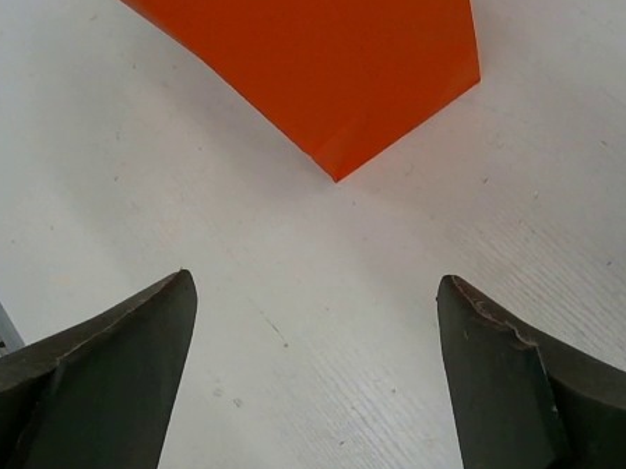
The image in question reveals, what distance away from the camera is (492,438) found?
0.100 metres

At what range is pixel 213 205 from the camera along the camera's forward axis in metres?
0.382

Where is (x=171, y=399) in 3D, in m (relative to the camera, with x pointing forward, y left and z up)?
(0.134, 0.034, -0.040)

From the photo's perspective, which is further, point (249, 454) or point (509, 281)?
point (249, 454)

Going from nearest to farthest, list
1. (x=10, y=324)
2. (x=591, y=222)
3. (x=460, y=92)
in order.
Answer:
1. (x=591, y=222)
2. (x=460, y=92)
3. (x=10, y=324)

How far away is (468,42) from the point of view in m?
0.291

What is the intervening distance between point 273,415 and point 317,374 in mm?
38

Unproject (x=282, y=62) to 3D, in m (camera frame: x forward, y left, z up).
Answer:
(0.231, 0.013, 0.073)

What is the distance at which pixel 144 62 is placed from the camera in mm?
426

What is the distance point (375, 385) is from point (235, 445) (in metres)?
0.098

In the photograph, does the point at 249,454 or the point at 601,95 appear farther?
the point at 249,454

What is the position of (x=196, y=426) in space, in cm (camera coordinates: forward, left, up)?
(35.6, 7.5, -12.3)

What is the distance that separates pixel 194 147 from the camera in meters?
0.396

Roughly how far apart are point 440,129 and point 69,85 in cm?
30.4

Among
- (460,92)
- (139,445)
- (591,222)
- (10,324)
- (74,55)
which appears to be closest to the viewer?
(139,445)

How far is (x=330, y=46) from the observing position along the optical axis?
238 millimetres

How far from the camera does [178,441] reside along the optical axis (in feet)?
1.173

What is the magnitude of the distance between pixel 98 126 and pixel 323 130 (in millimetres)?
222

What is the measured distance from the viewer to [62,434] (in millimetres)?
82

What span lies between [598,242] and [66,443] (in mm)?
289

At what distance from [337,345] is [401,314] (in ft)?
0.144

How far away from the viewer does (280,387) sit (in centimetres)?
34.1

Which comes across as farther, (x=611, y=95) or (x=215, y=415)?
(x=215, y=415)
